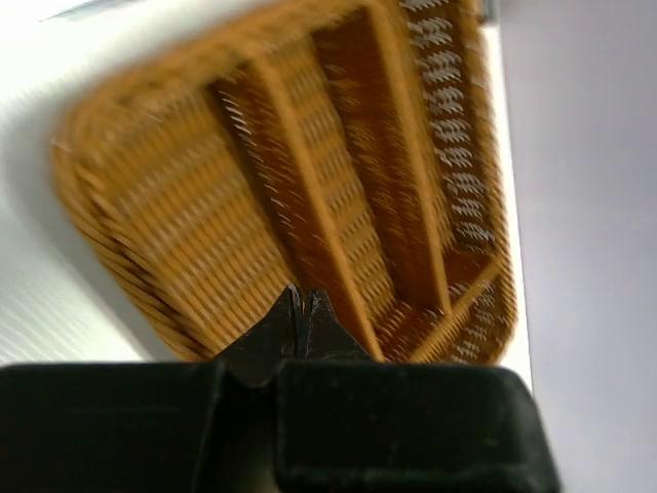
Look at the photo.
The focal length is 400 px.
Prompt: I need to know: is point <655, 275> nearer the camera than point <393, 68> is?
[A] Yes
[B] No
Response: B

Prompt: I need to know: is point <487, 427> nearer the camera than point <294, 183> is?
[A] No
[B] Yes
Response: B

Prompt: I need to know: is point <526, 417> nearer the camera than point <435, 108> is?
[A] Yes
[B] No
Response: A

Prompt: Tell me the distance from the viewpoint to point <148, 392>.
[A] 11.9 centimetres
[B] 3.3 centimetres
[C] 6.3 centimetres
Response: B

